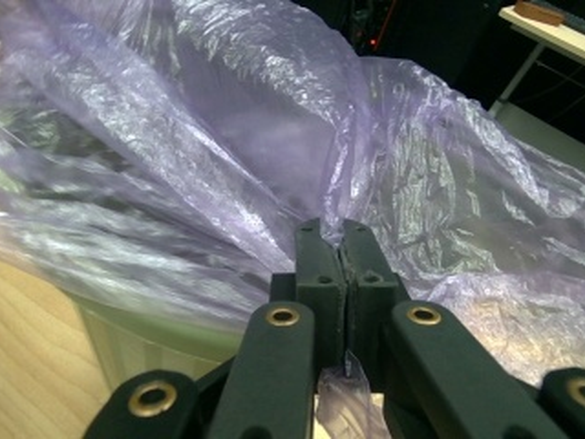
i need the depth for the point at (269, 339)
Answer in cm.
~6.6 cm.

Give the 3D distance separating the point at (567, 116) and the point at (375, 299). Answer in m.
~2.042 m.

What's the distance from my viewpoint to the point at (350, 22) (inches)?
~69.4 in.

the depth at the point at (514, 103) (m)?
~1.722 m.

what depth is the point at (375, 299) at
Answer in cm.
~8.1 cm.

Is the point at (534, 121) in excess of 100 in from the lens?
No.

